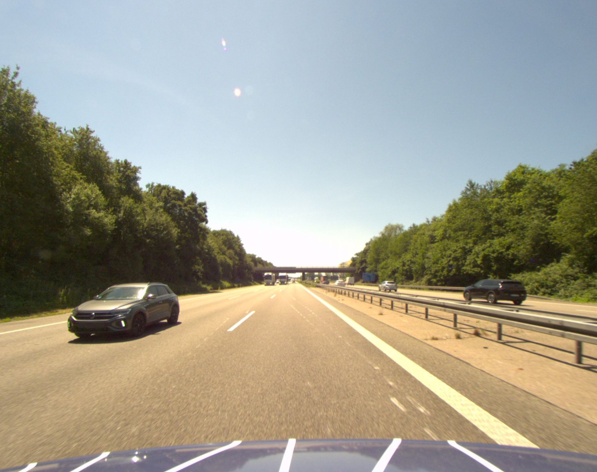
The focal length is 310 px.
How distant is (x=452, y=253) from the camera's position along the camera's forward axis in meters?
52.8

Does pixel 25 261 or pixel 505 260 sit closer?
pixel 25 261

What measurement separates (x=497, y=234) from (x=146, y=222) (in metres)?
49.0

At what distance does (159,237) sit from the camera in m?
37.3

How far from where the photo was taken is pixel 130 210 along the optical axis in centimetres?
3223

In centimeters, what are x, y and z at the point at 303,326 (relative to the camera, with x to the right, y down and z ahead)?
(18, 325, 1068)

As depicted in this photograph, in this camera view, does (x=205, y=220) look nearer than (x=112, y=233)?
No

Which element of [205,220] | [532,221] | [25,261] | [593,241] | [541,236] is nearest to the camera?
[25,261]

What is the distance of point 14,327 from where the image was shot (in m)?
11.9

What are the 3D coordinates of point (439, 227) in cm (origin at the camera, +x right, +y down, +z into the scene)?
(2848, -129, 6456)

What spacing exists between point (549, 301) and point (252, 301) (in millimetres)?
18491

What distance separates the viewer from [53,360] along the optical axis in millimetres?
6487

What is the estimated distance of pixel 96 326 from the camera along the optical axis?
795 centimetres

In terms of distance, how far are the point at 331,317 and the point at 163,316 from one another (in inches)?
257

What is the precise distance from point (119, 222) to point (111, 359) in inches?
1149

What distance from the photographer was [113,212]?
32.2m

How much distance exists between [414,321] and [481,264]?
4050 cm

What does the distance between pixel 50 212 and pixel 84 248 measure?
11.2 feet

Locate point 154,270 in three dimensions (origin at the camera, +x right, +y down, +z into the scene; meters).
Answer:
(-17.41, 4.32, 37.02)

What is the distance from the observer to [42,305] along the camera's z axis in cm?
1737

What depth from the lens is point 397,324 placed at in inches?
416

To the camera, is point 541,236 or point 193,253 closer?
point 541,236

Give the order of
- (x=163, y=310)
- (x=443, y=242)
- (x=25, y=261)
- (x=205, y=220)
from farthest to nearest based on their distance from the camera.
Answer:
(x=443, y=242), (x=205, y=220), (x=25, y=261), (x=163, y=310)
